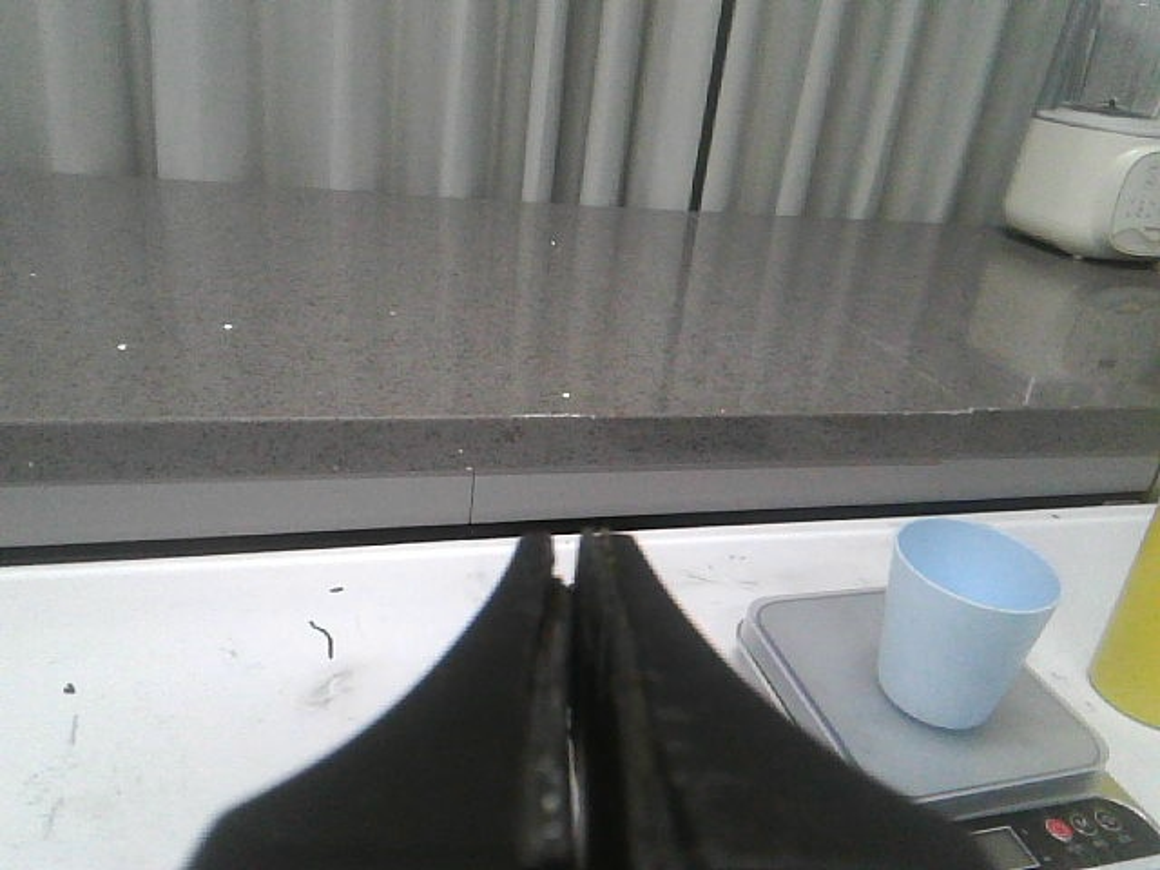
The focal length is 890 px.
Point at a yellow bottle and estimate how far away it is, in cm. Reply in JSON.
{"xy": [1126, 666], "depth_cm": 51.5}
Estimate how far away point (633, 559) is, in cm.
11.2
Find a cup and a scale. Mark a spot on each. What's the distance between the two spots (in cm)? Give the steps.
Cup: at (932, 666), depth ≈ 42.3 cm
Scale: at (1021, 778), depth ≈ 41.7 cm
Gap in the image plane ≈ 6.3 cm
Depth gap = 42.3 − 41.7 = 0.6 cm
Straight-line distance = √(gap in the image plane² + depth gap²) = √(6.3² + 0.6²) = 6.3 cm
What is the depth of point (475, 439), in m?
0.581
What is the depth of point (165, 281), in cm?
75.1
